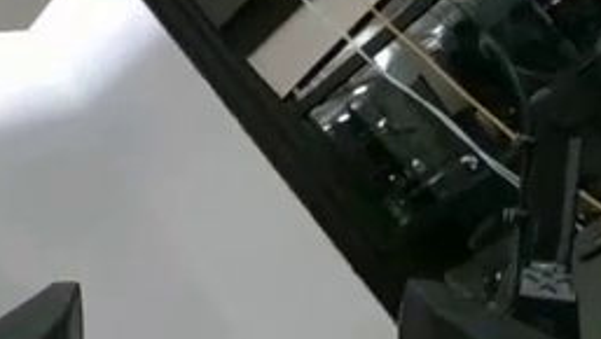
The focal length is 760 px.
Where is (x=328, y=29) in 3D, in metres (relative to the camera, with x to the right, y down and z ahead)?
(0.113, -0.651, 3.602)

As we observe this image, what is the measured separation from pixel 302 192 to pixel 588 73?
0.28 m

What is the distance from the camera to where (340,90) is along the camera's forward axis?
367.9 centimetres

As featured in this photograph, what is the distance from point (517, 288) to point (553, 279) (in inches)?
1.10

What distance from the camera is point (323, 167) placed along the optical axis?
77.0 centimetres

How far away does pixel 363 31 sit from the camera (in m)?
3.61

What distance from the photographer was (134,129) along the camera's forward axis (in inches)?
142.23

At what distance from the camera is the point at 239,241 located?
11.622 ft

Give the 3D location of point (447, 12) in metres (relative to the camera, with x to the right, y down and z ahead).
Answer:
(0.644, -0.707, 3.590)

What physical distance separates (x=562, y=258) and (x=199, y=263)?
299.5 cm

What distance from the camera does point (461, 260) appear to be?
12.191 ft

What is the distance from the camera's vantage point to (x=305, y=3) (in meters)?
3.60

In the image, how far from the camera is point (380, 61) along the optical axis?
362.8cm

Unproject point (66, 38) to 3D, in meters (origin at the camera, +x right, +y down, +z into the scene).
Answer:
(-1.174, -0.659, 3.685)

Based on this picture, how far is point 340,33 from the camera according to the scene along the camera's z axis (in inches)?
141.77

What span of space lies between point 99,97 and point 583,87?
3.26 meters
